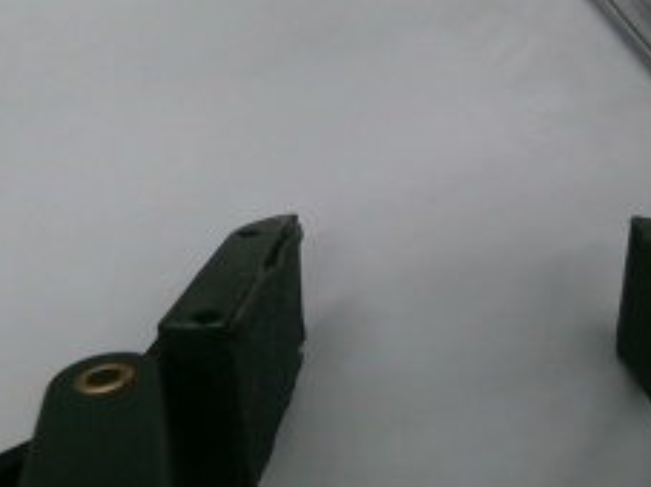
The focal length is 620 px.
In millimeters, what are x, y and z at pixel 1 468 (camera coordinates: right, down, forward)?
(-32, 23, 68)

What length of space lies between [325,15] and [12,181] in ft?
0.262

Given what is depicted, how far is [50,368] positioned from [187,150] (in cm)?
5.1

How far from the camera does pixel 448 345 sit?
10.8 cm

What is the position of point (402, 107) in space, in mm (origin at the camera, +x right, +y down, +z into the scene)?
(17, -30, 136)

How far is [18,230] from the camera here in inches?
5.24

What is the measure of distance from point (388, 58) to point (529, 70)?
3.3 cm

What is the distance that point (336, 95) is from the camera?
14.0cm

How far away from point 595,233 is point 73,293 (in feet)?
0.328

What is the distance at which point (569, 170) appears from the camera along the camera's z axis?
12.2cm

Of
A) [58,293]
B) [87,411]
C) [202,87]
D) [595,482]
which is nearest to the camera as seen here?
[87,411]

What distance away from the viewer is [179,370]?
0.230 ft

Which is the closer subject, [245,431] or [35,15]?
[245,431]

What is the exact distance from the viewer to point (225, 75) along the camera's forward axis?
0.148 metres

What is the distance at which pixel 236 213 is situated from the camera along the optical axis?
0.128 meters

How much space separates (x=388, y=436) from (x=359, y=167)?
2.16 inches

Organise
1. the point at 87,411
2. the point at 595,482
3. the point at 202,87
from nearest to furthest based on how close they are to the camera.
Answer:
the point at 87,411, the point at 595,482, the point at 202,87

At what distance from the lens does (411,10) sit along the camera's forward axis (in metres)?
0.151

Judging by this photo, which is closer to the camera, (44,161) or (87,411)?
(87,411)

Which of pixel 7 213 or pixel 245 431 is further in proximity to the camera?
pixel 7 213

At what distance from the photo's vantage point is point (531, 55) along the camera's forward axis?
5.46 inches

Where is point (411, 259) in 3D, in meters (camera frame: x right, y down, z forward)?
(0.017, 0.003, 0.118)
